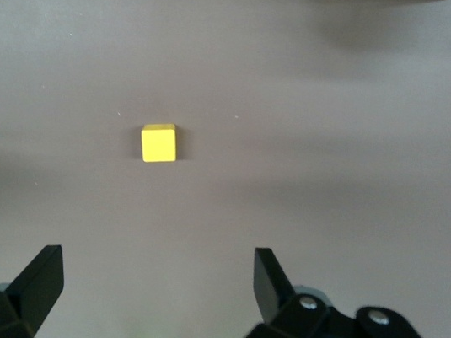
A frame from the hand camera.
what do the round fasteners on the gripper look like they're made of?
they look like shiny metal.
Please find the distance between the block located at <159, 144> and the gripper's fingertips.
33.2 cm.
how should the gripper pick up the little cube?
pinch it gently by opposite sides
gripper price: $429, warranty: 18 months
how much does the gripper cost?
$429
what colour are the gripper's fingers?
the gripper's fingers are black.
